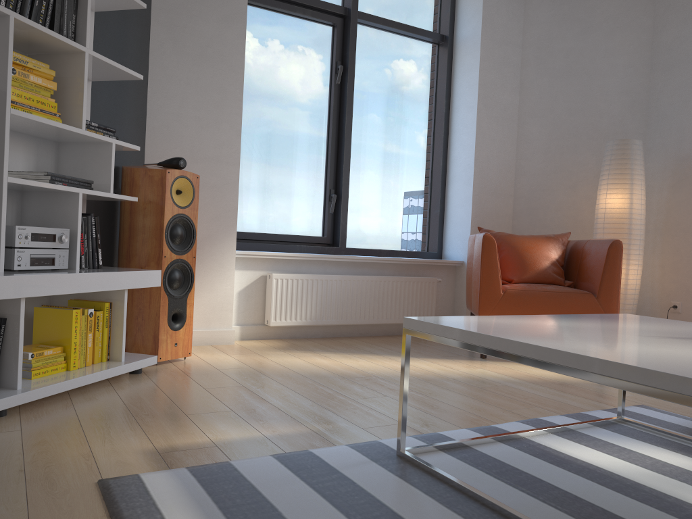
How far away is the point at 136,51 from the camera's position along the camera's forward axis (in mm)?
3416

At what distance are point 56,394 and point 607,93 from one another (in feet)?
14.7

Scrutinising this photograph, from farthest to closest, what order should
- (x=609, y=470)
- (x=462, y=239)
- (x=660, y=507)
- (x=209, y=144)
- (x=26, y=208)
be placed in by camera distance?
(x=462, y=239)
(x=209, y=144)
(x=26, y=208)
(x=609, y=470)
(x=660, y=507)

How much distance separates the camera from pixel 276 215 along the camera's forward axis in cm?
447

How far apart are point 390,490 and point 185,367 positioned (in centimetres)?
175

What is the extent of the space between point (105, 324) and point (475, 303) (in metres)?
2.23

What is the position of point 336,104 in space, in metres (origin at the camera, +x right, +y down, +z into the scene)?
(-0.07, -1.20, 4.63)

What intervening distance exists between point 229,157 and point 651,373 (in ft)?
10.1

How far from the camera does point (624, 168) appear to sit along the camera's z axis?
4330mm

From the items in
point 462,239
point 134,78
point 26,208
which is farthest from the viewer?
point 462,239

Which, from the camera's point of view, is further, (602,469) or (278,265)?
(278,265)

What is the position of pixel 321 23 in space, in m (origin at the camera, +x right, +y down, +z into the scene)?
(-0.19, -1.81, 4.59)

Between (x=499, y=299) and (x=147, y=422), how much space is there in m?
2.34

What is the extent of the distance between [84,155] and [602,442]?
8.22 feet

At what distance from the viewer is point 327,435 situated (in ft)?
6.80

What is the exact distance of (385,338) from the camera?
443 cm

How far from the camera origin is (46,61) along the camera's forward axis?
8.56 ft

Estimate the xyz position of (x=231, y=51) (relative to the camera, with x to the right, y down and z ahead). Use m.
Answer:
(-0.72, -1.31, 3.78)

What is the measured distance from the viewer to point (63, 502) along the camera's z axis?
145 centimetres

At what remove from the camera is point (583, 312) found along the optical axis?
3717 millimetres

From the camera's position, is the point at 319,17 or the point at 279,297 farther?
the point at 319,17

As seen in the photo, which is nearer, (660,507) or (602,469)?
(660,507)

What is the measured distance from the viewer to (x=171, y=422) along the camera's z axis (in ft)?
7.02
